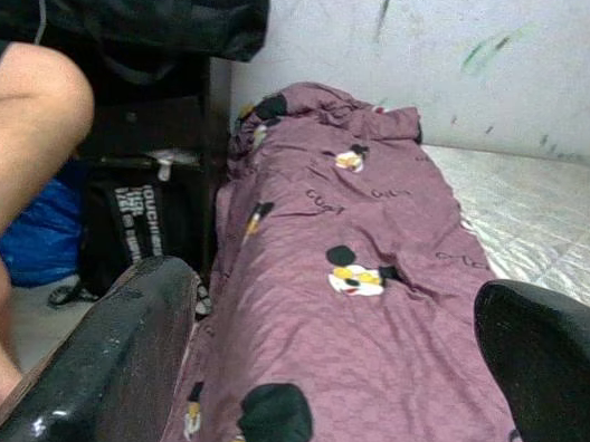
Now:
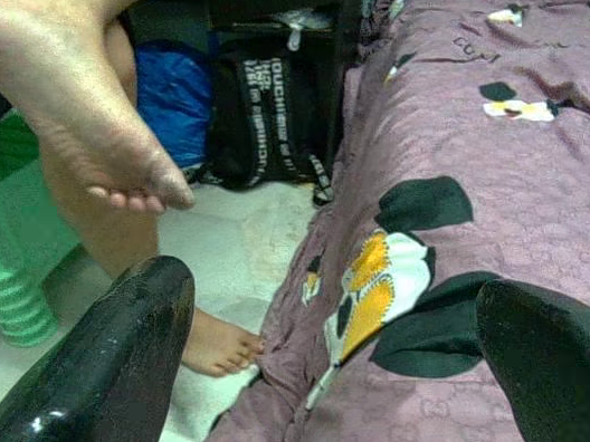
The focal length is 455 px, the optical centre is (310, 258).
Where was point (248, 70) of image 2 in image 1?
[120, 198]
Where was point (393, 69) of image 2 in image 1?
[256, 215]
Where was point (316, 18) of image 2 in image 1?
[184, 154]
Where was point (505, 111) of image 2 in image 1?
[346, 281]
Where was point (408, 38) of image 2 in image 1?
[269, 180]
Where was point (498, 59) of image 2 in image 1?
[343, 211]
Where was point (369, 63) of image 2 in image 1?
[237, 187]
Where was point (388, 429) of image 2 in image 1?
out of view
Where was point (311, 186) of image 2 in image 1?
hidden
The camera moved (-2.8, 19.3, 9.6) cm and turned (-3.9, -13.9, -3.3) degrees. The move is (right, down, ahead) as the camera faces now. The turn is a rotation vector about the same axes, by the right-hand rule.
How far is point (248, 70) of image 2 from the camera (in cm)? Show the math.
In image 1: (120, 198)
Lens distortion: small
Corrected for the turn = (120, 198) rotated by (3.9, 13.9, 3.3) degrees = (243, 164)
Disparity in y = 164 - 70 = 94 px
Pixels from centre = 164 - 258 = -94 px
Depth = (focal length · move down - pixels from centre · move ahead) / disparity = (455 · 19.3 - (-94) · 9.6) / 94 = (8781.5 - (-902.4)) / 94 = 9683.9 / 94 = 103.0 cm
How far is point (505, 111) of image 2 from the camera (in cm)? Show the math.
In image 1: (346, 281)
Lens distortion: small
Corrected for the turn = (346, 281) rotated by (3.9, 13.9, 3.3) degrees = (461, 256)
Disparity in y = 256 - 111 = 145 px
Pixels from centre = 256 - 258 = -2 px
Depth = (focal length · move down - pixels from centre · move ahead) / disparity = (455 · 19.3 - (-2) · 9.6) / 145 = (8781.5 - (-19.2)) / 145 = 8800.7 / 145 = 60.7 cm
